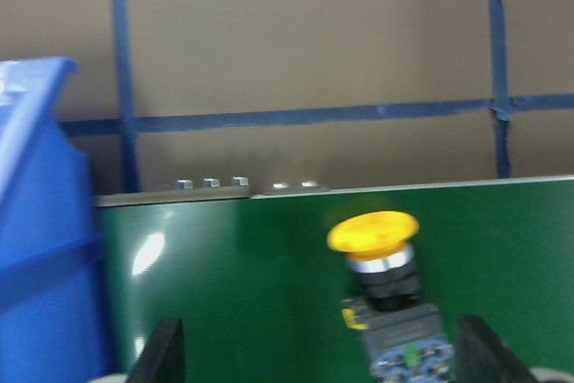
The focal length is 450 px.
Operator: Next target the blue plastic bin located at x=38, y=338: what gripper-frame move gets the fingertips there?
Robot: Left: 12.1 cm; down: 2.3 cm; forward: 3.5 cm.
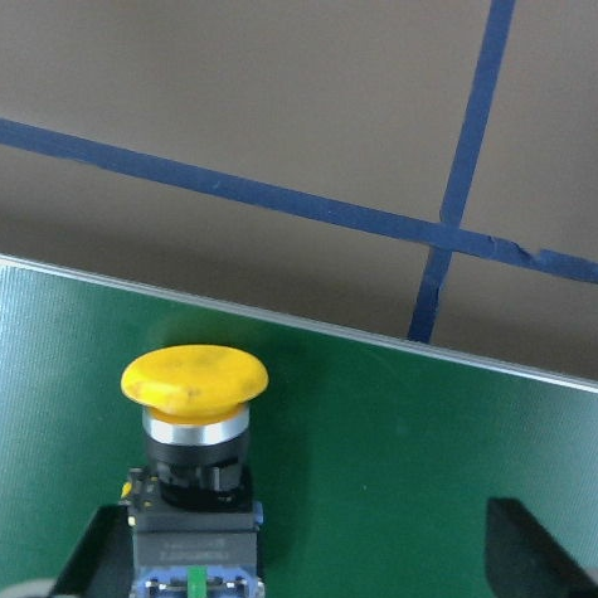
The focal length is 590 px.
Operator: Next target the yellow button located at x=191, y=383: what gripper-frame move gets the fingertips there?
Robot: Left: 3.1 cm; up: 3.4 cm; forward: 0.7 cm.
